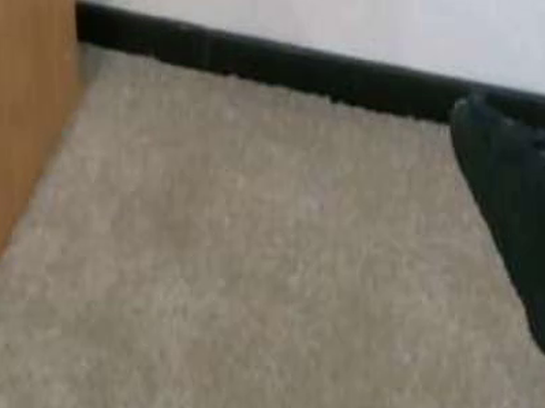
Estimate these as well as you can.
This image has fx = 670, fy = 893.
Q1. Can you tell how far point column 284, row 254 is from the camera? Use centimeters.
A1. 69.8 centimeters

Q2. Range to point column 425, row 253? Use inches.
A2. 28.4 inches

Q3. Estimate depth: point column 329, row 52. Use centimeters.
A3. 84.1 centimeters

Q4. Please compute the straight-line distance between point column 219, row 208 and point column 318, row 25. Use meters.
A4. 0.224 meters

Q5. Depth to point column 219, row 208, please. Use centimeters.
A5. 72.8 centimeters

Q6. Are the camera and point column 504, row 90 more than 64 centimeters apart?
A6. yes

